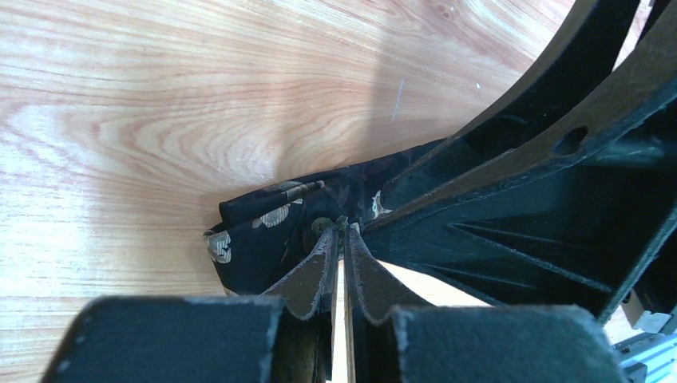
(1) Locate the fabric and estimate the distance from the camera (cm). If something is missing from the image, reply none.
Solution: (259, 235), 12.9 cm
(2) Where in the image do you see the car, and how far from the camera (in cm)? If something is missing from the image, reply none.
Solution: none
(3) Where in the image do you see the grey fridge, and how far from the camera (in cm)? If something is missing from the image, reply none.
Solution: none
